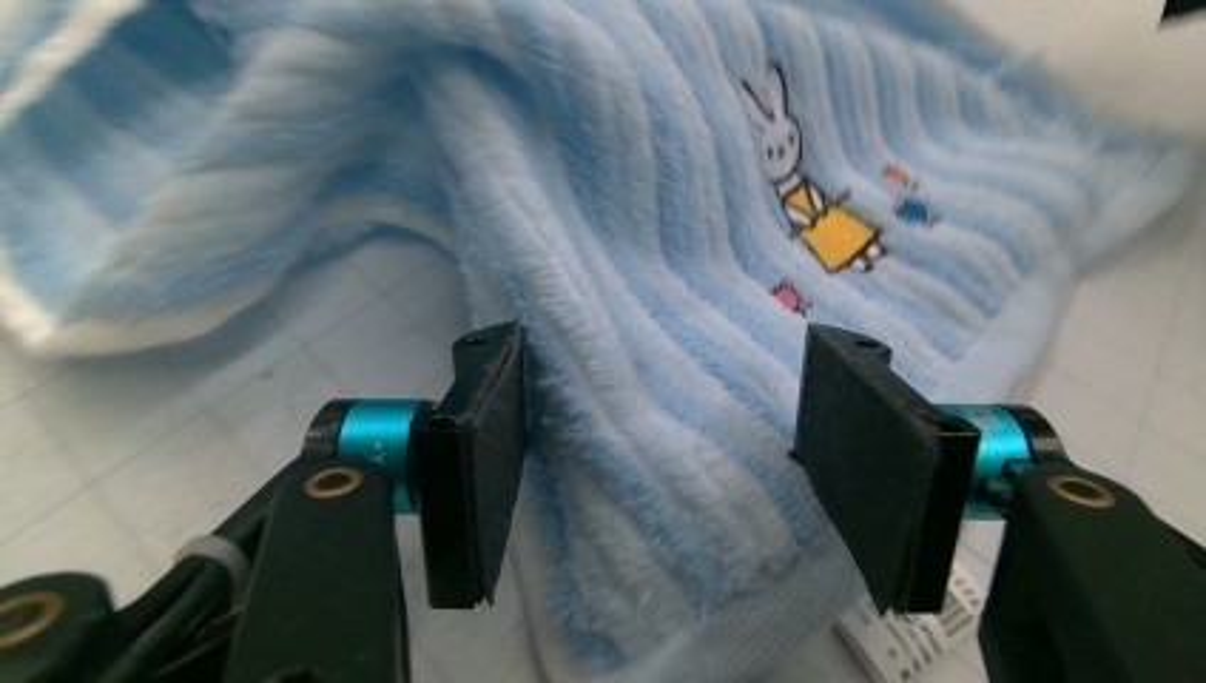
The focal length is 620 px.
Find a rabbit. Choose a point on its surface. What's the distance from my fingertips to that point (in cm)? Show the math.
Where the fingertips would meet: at (655, 382), depth ≈ 11.4 cm
Rabbit: at (840, 234), depth ≈ 15.9 cm
Ahead = object depth - fingertip depth = 15.9 - 11.4 = 4.5 cm
Right of the fingertips ≈ 5.1 cm
Down from the fingertips ≈ -3.5 cm
Total distance = sqrt(ahead^2 + right^2 + down^2) = sqrt(4.5^2 + 5.1^2 + (-3.5)^2) = 7.6 cm
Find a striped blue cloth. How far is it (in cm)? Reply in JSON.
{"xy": [706, 175], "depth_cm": 12.6}
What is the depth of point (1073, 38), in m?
0.258
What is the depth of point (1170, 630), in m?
0.049
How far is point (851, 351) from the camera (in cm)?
8.7
